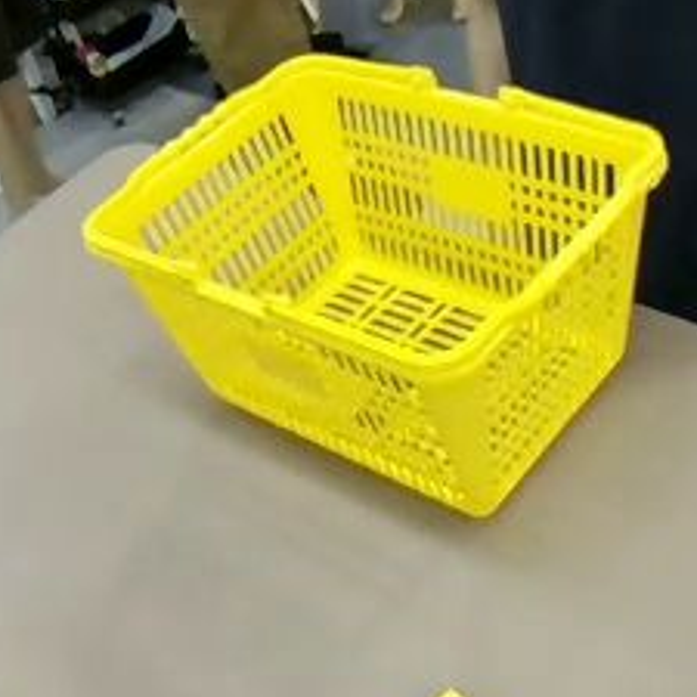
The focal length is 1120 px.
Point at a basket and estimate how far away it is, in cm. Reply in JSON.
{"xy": [388, 261], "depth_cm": 94.8}
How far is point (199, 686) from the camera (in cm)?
72.6
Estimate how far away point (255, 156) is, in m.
0.87
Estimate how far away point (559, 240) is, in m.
0.82
